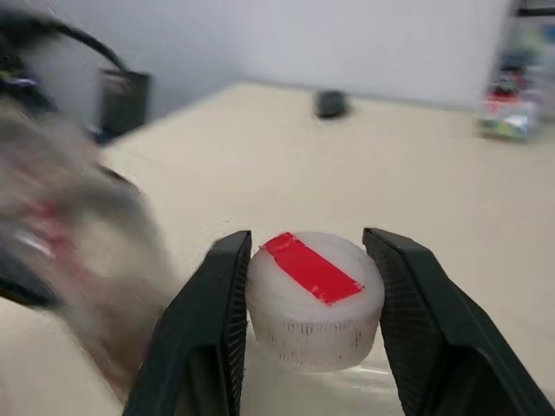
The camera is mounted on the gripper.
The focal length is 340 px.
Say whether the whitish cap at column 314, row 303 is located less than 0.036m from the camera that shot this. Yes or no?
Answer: No
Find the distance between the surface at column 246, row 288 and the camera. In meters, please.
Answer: 0.08m
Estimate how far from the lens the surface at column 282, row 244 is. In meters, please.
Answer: 0.09m
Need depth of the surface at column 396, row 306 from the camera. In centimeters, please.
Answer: 8cm
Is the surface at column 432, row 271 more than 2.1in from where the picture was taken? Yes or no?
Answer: Yes
